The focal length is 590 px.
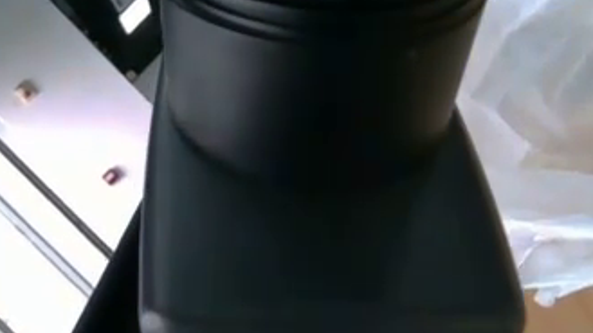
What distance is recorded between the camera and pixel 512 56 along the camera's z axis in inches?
20.96

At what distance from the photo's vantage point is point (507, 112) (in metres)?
0.532

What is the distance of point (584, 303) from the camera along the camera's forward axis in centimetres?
113.8

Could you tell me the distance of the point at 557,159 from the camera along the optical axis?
535mm

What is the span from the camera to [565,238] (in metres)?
0.377

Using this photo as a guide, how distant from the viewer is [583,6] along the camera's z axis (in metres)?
0.518

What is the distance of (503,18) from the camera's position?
527mm
